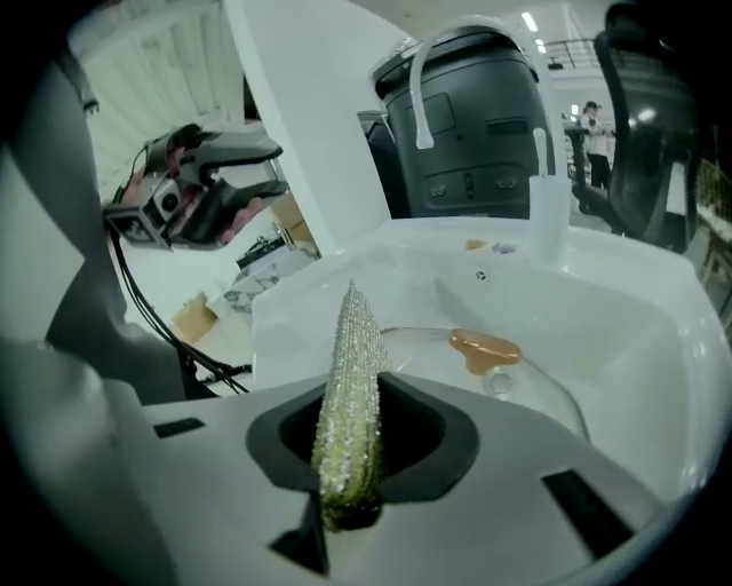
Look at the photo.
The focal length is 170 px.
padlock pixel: Not found.
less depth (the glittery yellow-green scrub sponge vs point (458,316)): The glittery yellow-green scrub sponge.
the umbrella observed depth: Umbrella not found.
